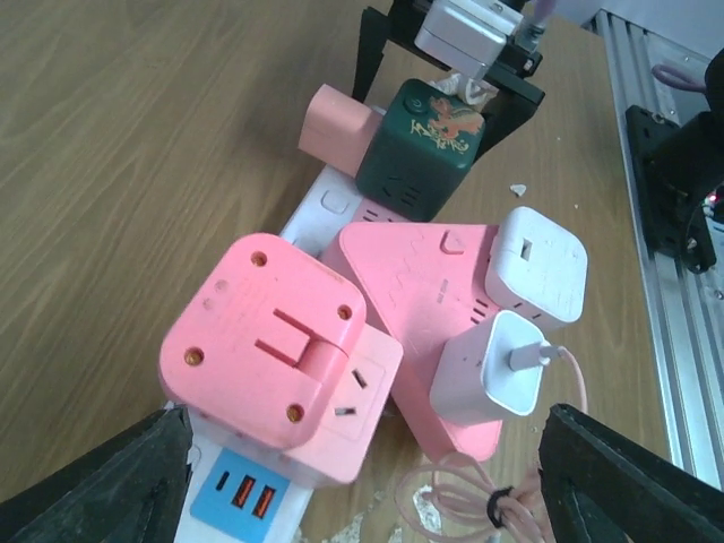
[request] gripper aperture needed for the white charger @ 492,368 (cm)? A rough figure will do. Leave out the unit.
[reply] 5
[request] nearer the camera? the socket @ 328,209 or the pink triangle @ 412,282
[reply] pink triangle
[request] I'd like to know which is nearer the camera: the white charger @ 492,368 or the pink cube @ 277,351.
[reply] pink cube
